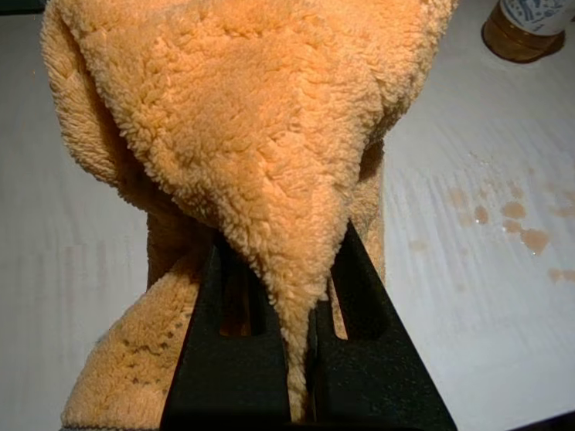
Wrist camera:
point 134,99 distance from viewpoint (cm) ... 10
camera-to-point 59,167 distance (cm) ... 39
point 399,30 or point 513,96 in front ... point 399,30
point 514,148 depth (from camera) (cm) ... 48
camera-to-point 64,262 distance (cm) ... 36
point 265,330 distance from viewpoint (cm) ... 9
